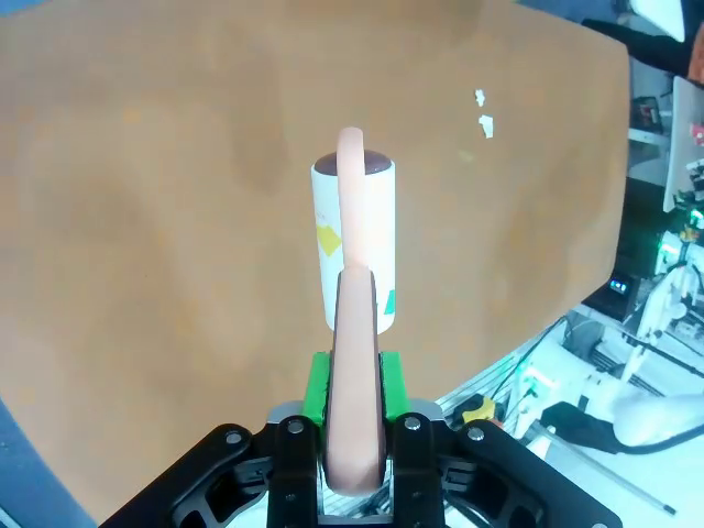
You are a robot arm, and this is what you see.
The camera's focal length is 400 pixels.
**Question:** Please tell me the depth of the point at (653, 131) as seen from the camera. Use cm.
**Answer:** 166.2 centimeters

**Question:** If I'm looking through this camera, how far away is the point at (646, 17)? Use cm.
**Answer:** 59.1 centimeters

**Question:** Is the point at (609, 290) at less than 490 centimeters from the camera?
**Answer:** yes

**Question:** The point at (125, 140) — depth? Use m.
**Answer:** 0.272 meters

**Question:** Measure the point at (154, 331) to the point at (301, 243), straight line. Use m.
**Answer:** 0.166 meters

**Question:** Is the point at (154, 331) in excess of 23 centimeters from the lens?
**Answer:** yes

